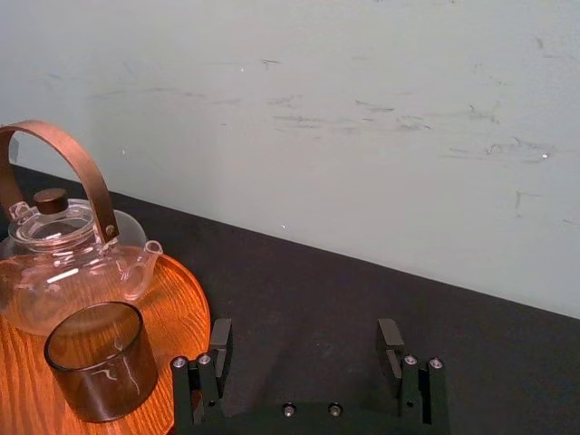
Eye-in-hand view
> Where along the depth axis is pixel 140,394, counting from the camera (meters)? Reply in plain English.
The range from the camera to pixel 140,394 is 0.27 m.
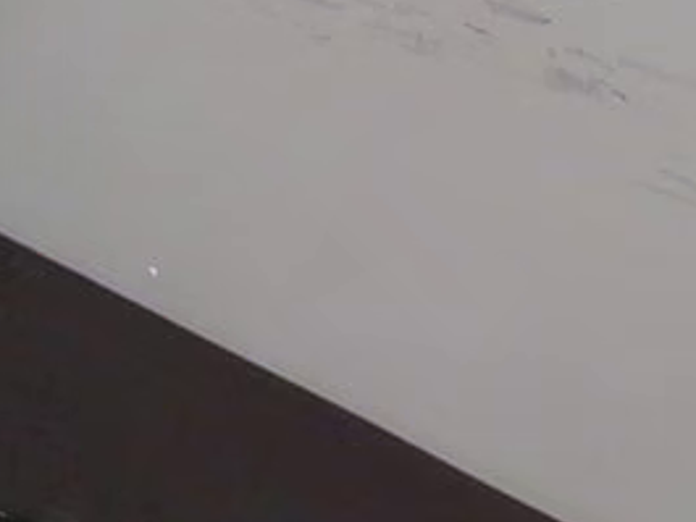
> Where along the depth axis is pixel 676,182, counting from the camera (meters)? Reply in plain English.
The range from the camera to pixel 676,182 is 0.37 m.
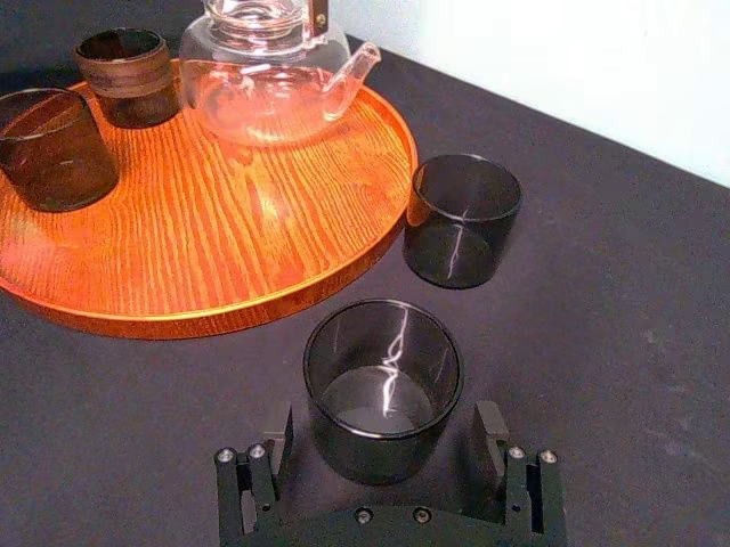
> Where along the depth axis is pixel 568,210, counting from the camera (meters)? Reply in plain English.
The range from the camera to pixel 568,210 is 0.34 m.
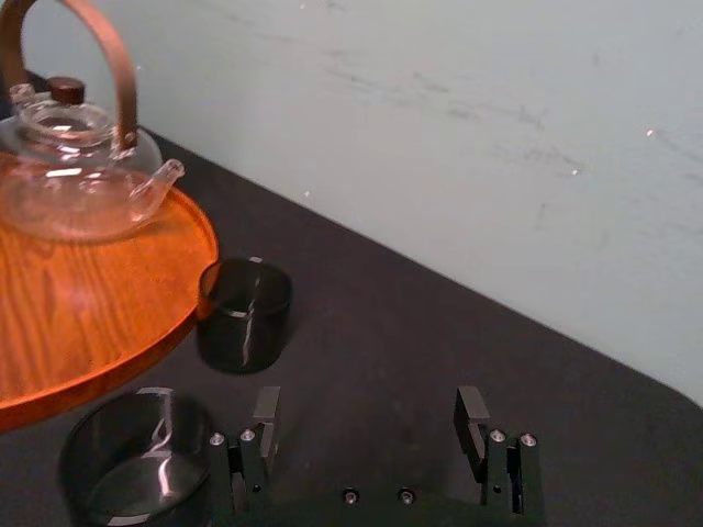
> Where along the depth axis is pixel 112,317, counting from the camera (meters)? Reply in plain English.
The range from the camera to pixel 112,317 is 0.32 m.
